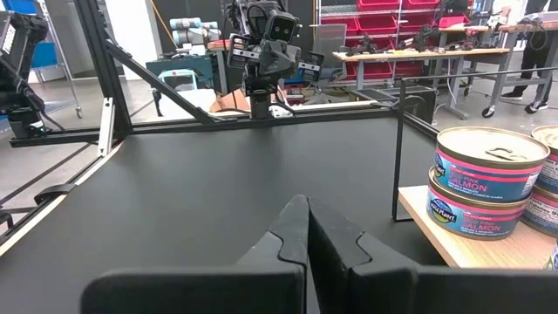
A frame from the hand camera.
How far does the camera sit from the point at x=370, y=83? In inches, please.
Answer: 148.7 inches.
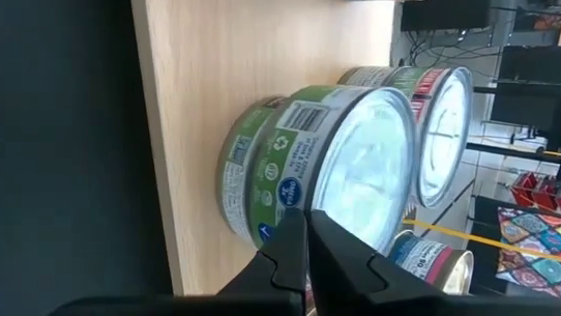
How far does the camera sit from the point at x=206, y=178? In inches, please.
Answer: 6.3 inches.
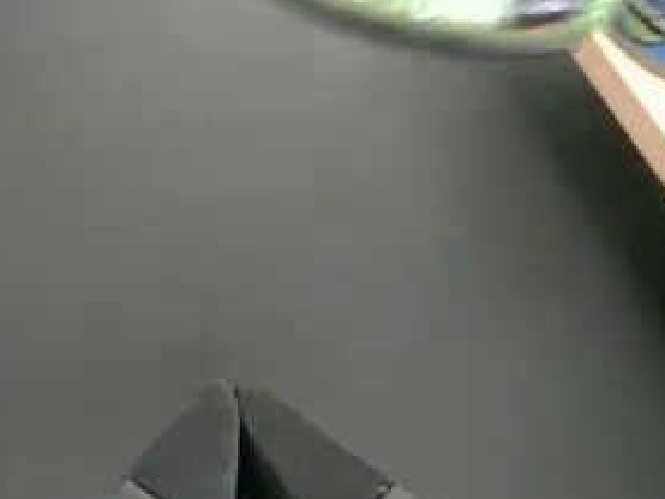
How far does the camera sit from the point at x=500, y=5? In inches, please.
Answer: 5.5 inches.
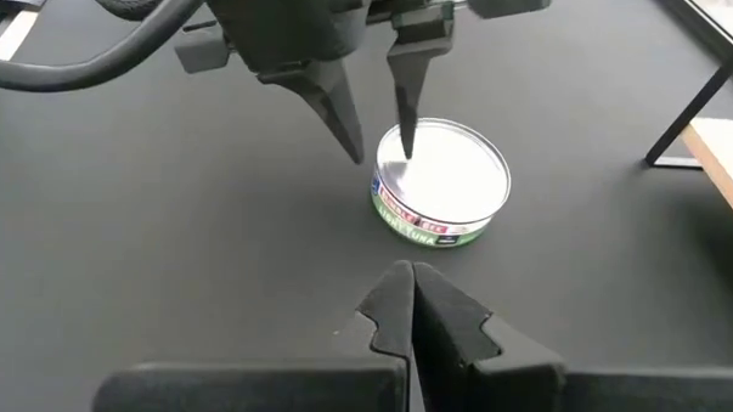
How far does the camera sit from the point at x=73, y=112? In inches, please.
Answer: 11.1 inches.
